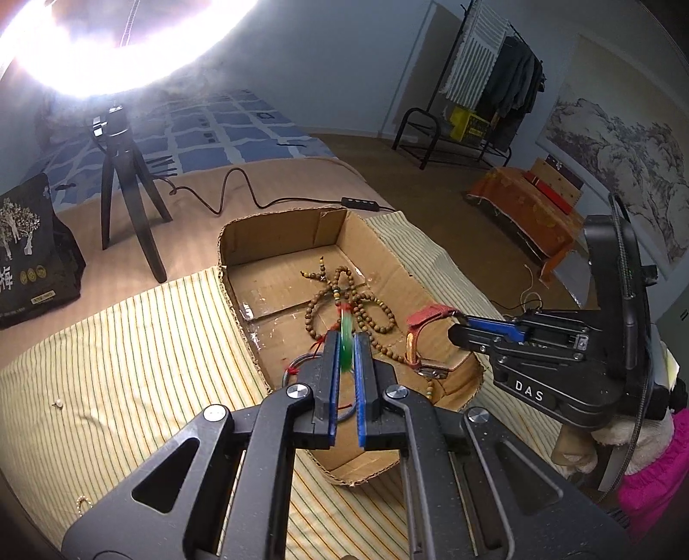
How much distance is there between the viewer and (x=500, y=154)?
229.9 centimetres

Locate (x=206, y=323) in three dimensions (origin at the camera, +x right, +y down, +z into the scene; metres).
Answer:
(-0.139, 0.052, 0.238)

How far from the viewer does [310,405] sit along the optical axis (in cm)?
7.6

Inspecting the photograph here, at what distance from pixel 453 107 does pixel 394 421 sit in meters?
2.370

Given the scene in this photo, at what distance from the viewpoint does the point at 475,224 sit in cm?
133.4

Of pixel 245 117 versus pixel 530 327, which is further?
pixel 245 117

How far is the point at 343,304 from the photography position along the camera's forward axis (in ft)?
0.954

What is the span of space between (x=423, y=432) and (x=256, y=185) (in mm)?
454

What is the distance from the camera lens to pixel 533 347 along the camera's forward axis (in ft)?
0.432

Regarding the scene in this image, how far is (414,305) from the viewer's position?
0.910 feet

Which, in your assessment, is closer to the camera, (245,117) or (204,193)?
(204,193)

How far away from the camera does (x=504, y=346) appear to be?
0.147 metres

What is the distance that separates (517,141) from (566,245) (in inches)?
80.56

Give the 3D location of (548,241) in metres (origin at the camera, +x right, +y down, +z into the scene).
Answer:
(1.144, -0.172, 1.168)

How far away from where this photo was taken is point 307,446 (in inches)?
2.65

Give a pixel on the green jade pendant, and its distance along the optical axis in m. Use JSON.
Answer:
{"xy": [346, 340], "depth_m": 0.117}

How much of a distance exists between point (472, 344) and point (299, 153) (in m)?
0.580

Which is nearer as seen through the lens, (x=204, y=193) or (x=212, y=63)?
(x=204, y=193)
